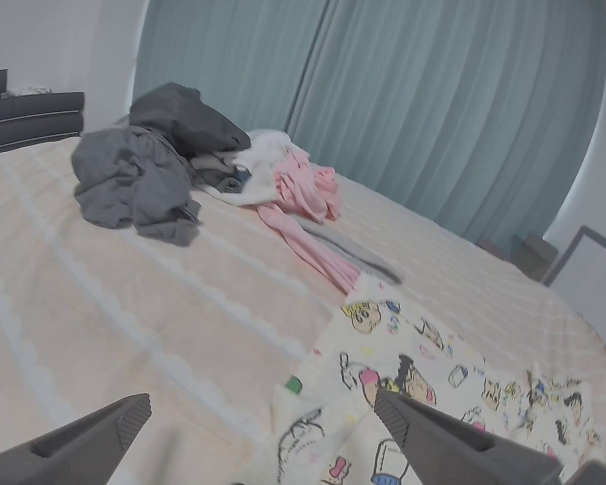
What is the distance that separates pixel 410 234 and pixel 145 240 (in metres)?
0.680

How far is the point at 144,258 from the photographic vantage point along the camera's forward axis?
0.210m

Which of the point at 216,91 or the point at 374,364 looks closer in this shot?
the point at 374,364

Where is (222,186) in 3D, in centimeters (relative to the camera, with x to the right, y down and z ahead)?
(-13.9, -10.2, 40.7)

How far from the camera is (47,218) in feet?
0.626

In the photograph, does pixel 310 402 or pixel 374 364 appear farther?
pixel 374 364

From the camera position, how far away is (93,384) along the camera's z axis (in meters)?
0.094

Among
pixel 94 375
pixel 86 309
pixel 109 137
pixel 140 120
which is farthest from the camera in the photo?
pixel 140 120

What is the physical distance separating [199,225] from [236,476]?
0.932 feet

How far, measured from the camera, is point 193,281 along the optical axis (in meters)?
0.212

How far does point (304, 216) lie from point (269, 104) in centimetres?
131.5

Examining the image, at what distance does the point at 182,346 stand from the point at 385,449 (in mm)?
157

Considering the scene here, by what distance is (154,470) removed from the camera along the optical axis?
73 mm

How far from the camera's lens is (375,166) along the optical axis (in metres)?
1.398

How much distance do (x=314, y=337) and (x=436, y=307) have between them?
0.843 feet

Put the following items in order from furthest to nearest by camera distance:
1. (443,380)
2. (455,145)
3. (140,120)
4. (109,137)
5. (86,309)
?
1. (455,145)
2. (140,120)
3. (109,137)
4. (443,380)
5. (86,309)

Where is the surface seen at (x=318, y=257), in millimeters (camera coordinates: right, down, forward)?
(21, 19, 315)

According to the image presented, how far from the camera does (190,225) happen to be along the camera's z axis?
0.853 ft

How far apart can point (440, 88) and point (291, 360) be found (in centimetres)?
155.7

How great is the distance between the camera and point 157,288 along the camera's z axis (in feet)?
0.607

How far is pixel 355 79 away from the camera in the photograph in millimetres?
1254

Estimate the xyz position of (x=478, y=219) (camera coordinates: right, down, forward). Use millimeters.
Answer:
(1109, -174, 1367)

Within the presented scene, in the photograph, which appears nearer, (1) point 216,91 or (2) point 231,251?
(2) point 231,251
